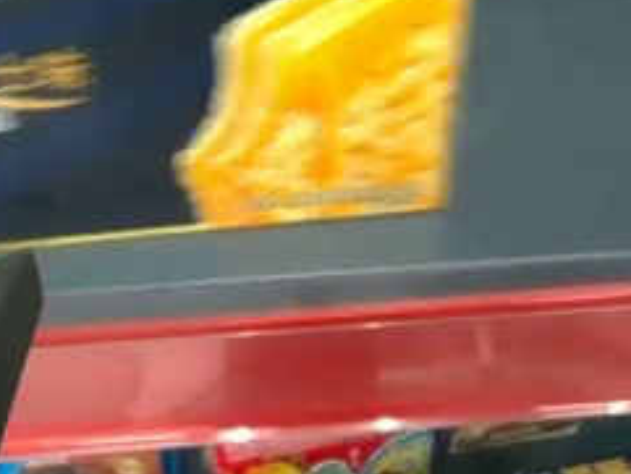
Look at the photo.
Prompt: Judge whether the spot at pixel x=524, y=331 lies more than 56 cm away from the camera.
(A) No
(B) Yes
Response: A

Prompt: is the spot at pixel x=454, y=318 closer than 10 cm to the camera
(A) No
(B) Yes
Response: A

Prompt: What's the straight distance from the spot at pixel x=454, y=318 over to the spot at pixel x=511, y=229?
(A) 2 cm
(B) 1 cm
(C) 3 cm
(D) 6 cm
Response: C

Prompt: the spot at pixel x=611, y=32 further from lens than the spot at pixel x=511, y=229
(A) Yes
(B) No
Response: A

